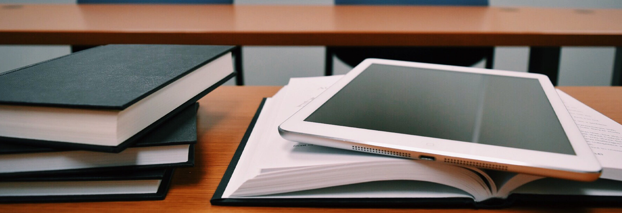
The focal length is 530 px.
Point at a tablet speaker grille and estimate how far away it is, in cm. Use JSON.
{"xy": [476, 164], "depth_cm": 26.2}
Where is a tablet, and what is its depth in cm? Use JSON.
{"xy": [448, 118], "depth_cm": 30.4}
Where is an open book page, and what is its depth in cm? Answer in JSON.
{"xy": [325, 158], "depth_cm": 28.1}
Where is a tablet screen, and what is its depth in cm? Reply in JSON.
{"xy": [448, 107], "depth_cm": 32.4}
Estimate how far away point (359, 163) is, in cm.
27.4
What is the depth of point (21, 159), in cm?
28.2
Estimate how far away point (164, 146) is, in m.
0.289
